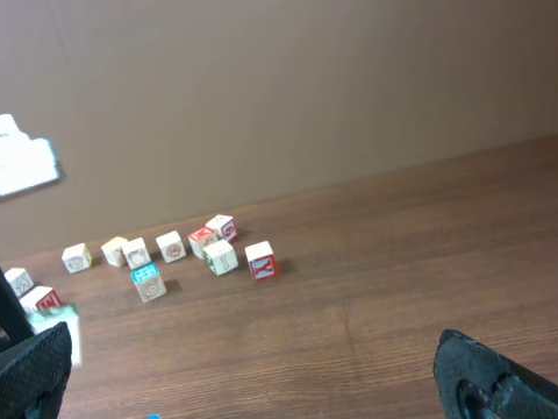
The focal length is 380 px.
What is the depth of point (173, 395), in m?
0.320
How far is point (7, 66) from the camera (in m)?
0.541
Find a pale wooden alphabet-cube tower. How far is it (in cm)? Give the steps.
Position in the image: (219, 251)
Edge pixels: (215, 243), (227, 271)
Size in pixels = √((227 − 215)² + (271 − 243)²) = 30 px
True size ≈ 3.7 cm
Distance = focal length × true size / size in pixels = 380 × 3.7 / 30 = 46.9 cm
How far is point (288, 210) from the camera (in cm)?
58.3
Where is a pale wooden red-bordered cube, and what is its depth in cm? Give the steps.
Position in the image: (260, 257)
Edge pixels: (257, 244), (267, 278)
Size in pixels = √((267 − 257)² + (278 − 244)²) = 35 px
True size ≈ 4.0 cm
Distance = focal length × true size / size in pixels = 380 × 4.0 / 35 = 43.4 cm
